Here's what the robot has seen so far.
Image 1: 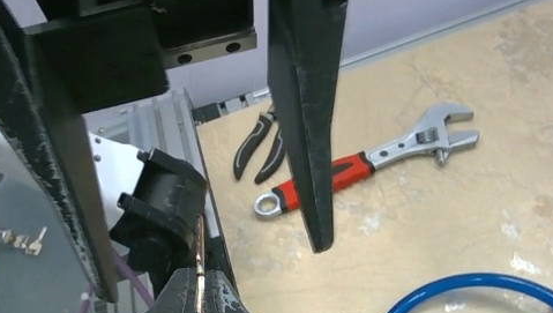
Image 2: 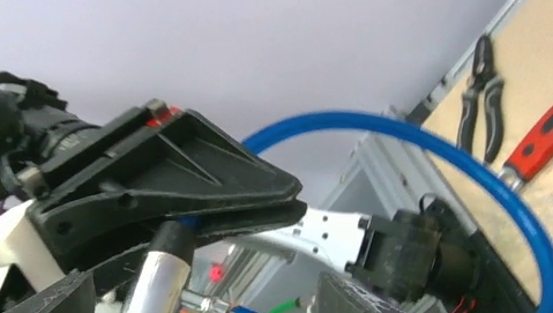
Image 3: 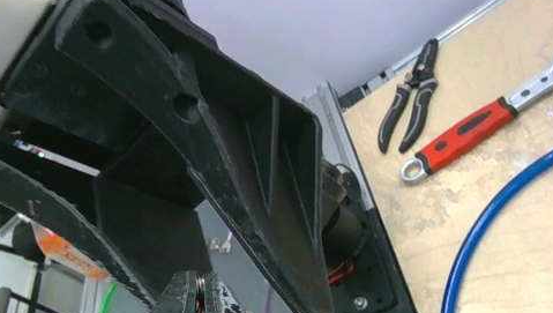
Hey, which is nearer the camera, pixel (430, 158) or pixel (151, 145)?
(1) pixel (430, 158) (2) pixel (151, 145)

2

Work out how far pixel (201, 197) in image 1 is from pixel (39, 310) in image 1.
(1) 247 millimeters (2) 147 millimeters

1

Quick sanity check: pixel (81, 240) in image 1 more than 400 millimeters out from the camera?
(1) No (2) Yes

1

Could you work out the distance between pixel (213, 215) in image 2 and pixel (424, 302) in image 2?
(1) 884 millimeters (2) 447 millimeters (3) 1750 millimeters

2

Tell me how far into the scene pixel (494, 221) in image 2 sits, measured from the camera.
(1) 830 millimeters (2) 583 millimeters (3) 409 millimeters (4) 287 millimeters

2

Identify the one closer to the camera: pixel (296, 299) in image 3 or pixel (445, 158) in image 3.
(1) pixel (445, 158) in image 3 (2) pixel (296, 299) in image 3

2

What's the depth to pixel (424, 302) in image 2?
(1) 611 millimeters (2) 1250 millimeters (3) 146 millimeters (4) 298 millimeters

1

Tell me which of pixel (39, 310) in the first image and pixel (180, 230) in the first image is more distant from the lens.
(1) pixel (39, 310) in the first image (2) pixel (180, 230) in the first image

1

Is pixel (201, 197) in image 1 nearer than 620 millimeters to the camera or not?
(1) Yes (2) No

1

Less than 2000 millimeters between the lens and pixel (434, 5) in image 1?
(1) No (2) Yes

2

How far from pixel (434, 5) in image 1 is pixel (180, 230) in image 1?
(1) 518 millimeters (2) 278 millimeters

1

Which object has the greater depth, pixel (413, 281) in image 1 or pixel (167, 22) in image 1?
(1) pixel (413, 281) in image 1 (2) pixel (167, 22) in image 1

1

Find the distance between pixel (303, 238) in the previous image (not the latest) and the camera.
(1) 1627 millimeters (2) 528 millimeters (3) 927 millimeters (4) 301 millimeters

2

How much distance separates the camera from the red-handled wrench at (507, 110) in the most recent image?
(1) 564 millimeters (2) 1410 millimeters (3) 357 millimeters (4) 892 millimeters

1

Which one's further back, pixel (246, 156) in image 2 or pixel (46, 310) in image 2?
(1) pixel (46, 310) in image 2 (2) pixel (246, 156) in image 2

2

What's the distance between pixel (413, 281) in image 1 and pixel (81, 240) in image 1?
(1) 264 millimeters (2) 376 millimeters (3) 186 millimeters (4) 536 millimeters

2

